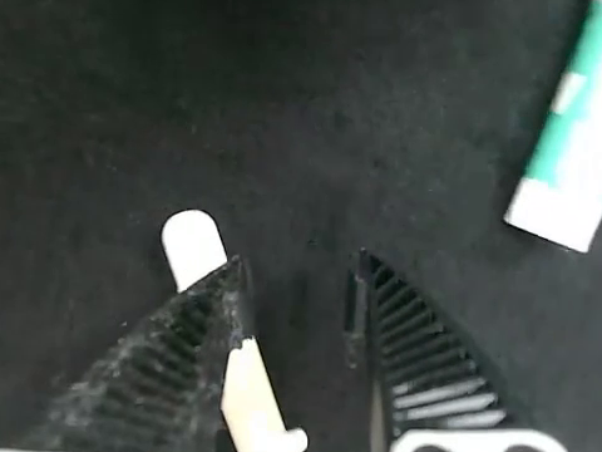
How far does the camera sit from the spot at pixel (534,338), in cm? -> Approximately 18.0 cm.
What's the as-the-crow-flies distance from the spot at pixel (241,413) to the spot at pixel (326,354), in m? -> Around 0.030 m.
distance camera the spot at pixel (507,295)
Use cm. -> About 17.3 cm.
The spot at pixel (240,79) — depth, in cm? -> Somewhere near 13.3 cm.
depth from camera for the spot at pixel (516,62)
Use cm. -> I'd say 15.8 cm.
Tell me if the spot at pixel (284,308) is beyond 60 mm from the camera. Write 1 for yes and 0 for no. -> 1
